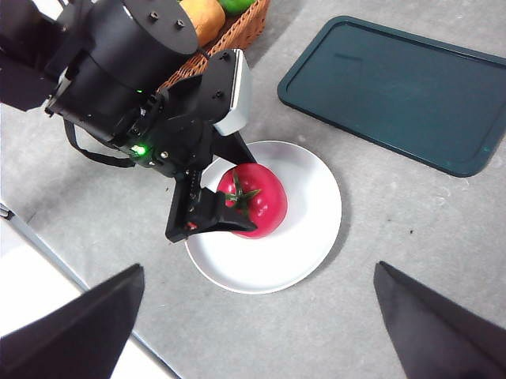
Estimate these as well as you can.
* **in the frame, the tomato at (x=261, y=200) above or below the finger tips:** Above.
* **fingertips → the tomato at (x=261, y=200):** 24 centimeters.
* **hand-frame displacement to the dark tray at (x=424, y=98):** 20 centimeters to the right, 2 centimeters up, 33 centimeters forward.
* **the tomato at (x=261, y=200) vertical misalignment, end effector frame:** For the arm to point straight at the tomato at (x=261, y=200), its up/down shift in gripper coordinates is 7 centimeters down.
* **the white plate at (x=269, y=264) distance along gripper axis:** 23 centimeters.
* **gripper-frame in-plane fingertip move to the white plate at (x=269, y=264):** You'd move 1 centimeter to the right and 15 centimeters down.
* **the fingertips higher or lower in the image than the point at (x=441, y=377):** Higher.
